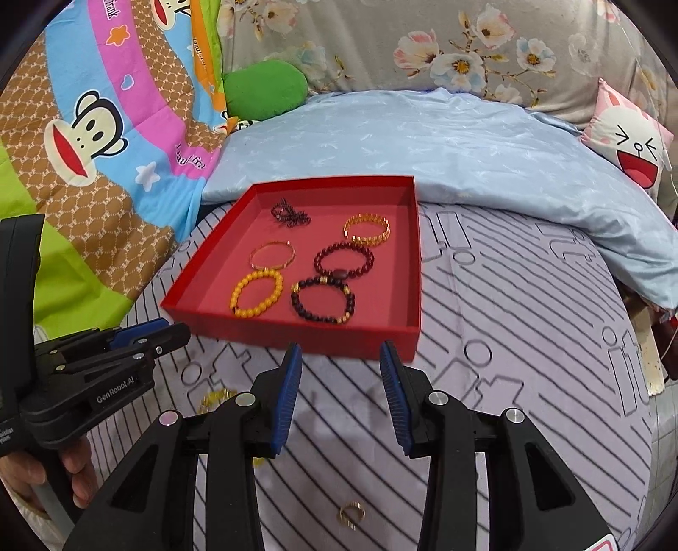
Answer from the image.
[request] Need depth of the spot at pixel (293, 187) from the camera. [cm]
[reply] It's roughly 36.2 centimeters from the lens.
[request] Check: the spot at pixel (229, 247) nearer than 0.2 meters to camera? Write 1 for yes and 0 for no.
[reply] 0
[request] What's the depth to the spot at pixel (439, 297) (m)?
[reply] The camera is 0.241 meters from the spot at pixel (439, 297).
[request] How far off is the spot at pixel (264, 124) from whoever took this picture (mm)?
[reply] Estimated at 727 millimeters.
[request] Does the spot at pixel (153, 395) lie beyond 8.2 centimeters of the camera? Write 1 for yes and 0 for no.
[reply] 1
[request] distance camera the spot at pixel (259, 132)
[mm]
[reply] 655 millimeters from the camera.
